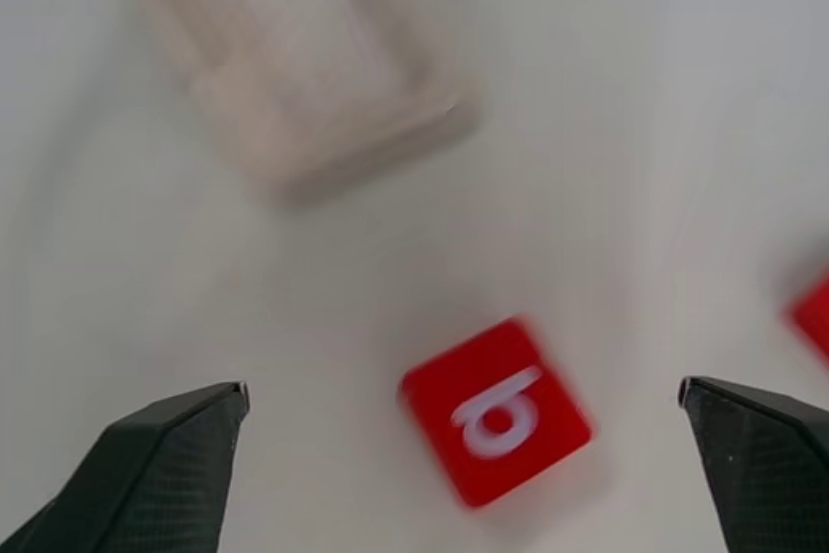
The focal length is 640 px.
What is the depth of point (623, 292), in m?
0.159
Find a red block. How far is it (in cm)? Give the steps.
Position in the image: (499, 418)
Endpoints: (458, 346), (533, 476)
Size in pixels = √((533 − 458)² + (476 − 346)²) = 150 px
True size ≈ 3.2 cm
Depth = focal length × true size / size in pixels = 640 × 3.2 / 150 = 13.7 cm
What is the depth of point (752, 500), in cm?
8.4
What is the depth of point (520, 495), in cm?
14.0
